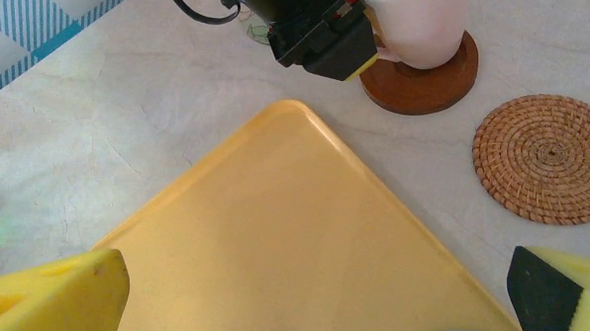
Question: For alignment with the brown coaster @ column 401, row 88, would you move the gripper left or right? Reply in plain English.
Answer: Aligning the TCP with the brown coaster @ column 401, row 88 requires a shift to the right.

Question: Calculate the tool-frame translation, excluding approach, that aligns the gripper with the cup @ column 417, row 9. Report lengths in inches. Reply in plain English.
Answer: For the TCP to aim directly at the cup @ column 417, row 9, the required in-plane correction is 2.8 in right and 0.9 in up.

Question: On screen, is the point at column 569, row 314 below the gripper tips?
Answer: Yes.

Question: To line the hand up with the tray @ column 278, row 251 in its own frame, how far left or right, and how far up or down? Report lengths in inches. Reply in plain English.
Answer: The sideways and vertical offset from the gripper's axis to the tray @ column 278, row 251 is 1.2 in left and 6.5 in down.

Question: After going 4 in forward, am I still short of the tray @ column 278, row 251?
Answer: Yes.

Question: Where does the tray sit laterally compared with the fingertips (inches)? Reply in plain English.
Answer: The side-to-side move that centers the gripper on the tray is 1.2 in left.

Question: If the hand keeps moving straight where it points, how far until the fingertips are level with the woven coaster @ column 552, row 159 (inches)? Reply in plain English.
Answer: Along where the gripper points, the separation between its tips and the woven coaster @ column 552, row 159 is 7.1 in.

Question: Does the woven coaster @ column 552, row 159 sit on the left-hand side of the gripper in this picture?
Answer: No.

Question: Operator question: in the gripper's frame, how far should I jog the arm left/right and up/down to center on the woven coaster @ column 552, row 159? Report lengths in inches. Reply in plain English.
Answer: In the end effector's frame, pointing the fingers straight at the woven coaster @ column 552, row 159 calls for a shift of 7.0 in right and 3.2 in down.

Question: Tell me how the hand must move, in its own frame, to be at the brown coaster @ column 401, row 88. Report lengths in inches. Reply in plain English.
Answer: The TCP reaches the brown coaster @ column 401, row 88 after a tool-frame translation of 3.1 in right, 2.2 in down and 10.4 in forward.

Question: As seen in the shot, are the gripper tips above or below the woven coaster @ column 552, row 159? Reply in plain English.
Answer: The gripper tips appear below the woven coaster @ column 552, row 159 in the shot.

